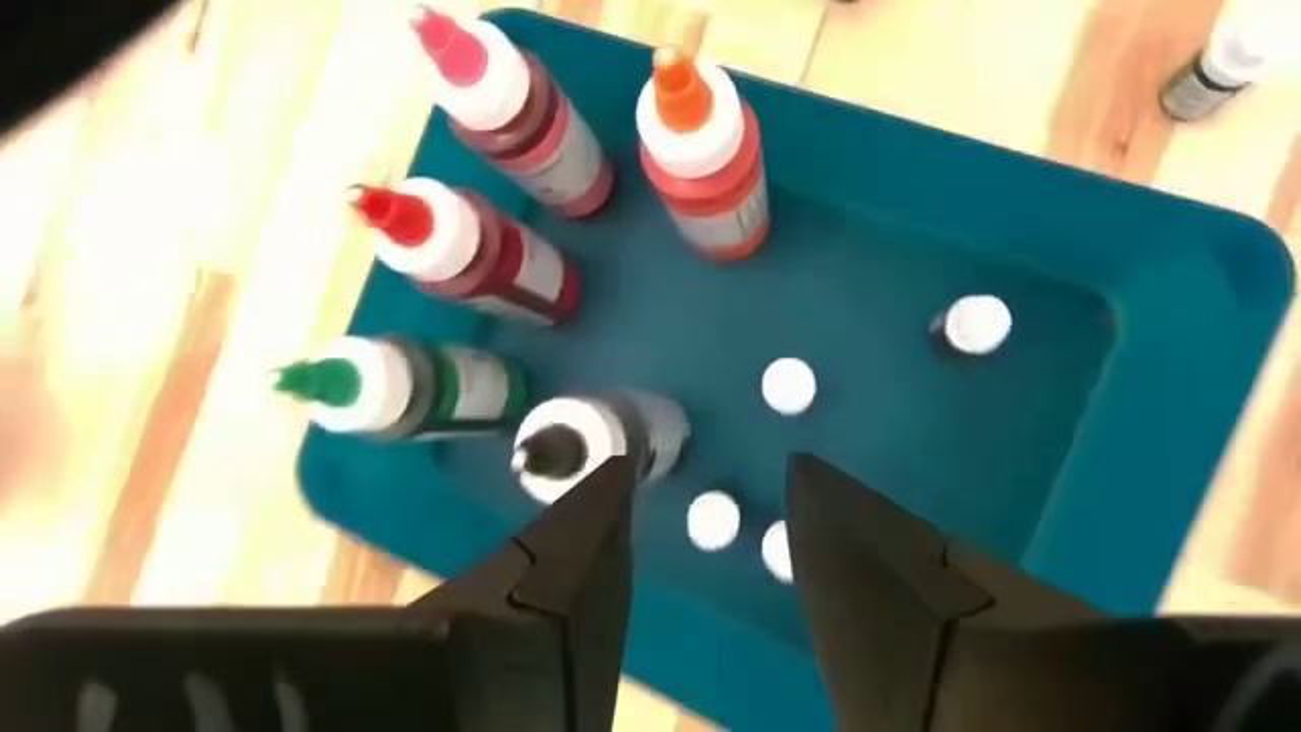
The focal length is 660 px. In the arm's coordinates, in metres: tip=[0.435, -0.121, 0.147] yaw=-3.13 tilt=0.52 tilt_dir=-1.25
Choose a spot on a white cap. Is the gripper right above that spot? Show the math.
White cap: pixel (716, 511)
Spot straight below the gripper: (751, 476)
Error right in the picture ≈ -0.010 m
Error up in the picture ≈ -0.012 m
Picture right, in the arm's axes = (cos(yaw), sin(yaw)) = (cos(-3.13), sin(-3.13)) = (-1.000, -0.012)
Picture up, in the arm's axes = (-sin(yaw), cos(yaw)) = (0.012, -1.000)
Move = error right × picture right + error up × picture up = -0.010 × (-1.000, -0.012) + (-0.012) × (0.012, -1.000) = (0.010, 0.012) m
New position = tip + move = (0.435, -0.121) + (0.010, 0.012) = (0.445, -0.109) m
Distance to move = √(0.010² + 0.012²) = 0.016 m
Lined up (within 0.02 m)? 0.016 < 0.02, so yes
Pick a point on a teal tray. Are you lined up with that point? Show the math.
Teal tray: pixel (1045, 446)
Spot straight below the gripper: (751, 476)
Error right in the picture ≈ 0.106 m
Error up in the picture ≈ 0.010 m
Picture right, in the arm's axes = (cos(yaw), sin(yaw)) = (cos(-3.13), sin(-3.13)) = (-1.000, -0.012)
Picture up, in the arm's axes = (-sin(yaw), cos(yaw)) = (0.012, -1.000)
Move = error right × picture right + error up × picture up = 0.106 × (-1.000, -0.012) + 0.010 × (0.012, -1.000) = (-0.106, -0.011) m
New position = tip + move = (0.435, -0.121) + (-0.106, -0.011) = (0.329, -0.132) m
Distance to move = √((-0.106)² + (-0.011)²) = 0.107 m
Lined up (within 0.02 m)? 0.107 ≥ 0.02, so no
